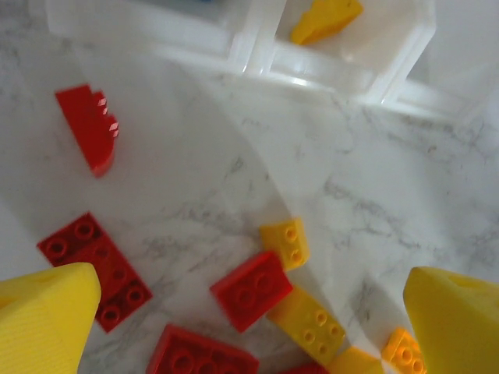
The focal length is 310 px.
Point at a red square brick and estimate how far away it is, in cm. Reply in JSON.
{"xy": [253, 288], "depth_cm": 20.6}
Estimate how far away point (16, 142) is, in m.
0.183
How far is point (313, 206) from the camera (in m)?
0.258
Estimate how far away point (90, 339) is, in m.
0.184
